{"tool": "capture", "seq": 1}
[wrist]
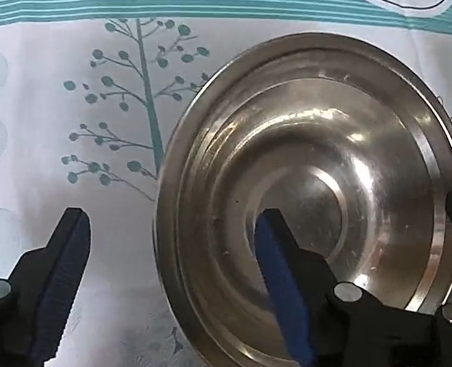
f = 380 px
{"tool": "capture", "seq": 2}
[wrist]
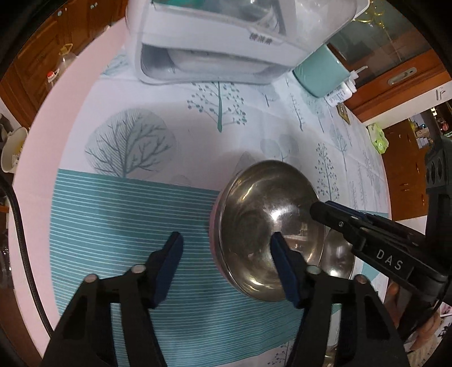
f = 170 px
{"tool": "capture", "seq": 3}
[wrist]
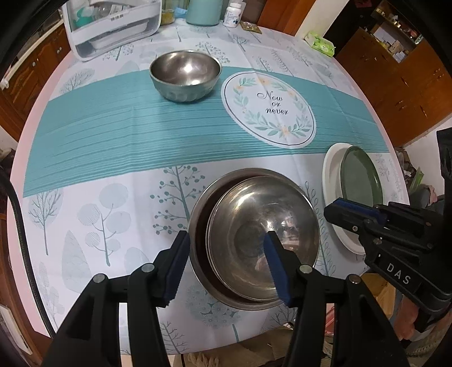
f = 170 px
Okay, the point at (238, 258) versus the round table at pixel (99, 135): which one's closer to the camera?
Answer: the point at (238, 258)
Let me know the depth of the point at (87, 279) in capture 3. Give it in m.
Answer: 0.150 metres
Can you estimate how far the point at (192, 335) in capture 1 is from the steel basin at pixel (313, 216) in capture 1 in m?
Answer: 0.091 metres
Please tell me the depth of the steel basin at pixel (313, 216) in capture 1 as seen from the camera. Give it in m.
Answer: 0.186 metres
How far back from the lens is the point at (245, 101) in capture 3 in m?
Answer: 0.278 metres
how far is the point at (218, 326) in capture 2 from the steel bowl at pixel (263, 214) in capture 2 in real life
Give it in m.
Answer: 0.134 metres
